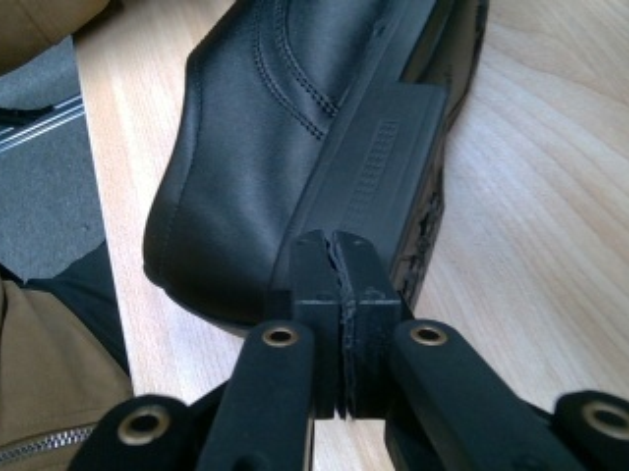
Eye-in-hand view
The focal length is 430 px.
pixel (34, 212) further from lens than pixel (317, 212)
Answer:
yes
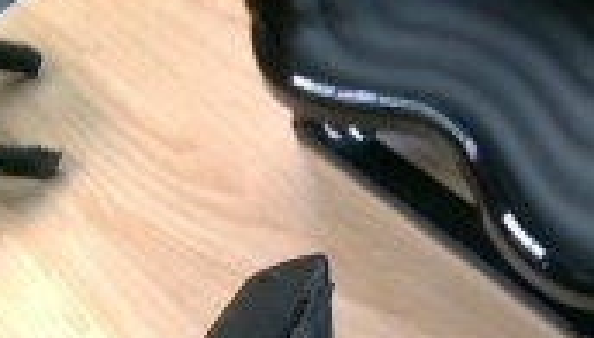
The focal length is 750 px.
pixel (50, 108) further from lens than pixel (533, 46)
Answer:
yes
